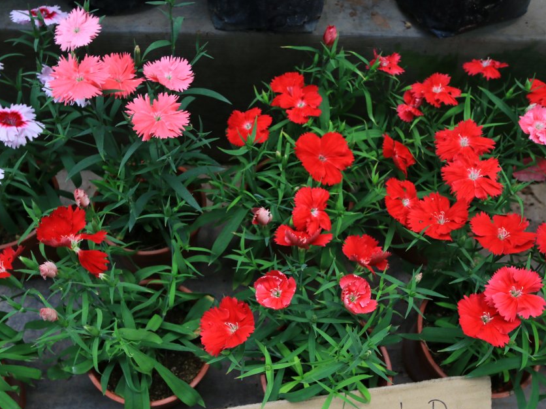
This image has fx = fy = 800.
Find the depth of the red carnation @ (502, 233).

0.532 m

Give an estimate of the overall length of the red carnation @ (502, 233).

0.045 m

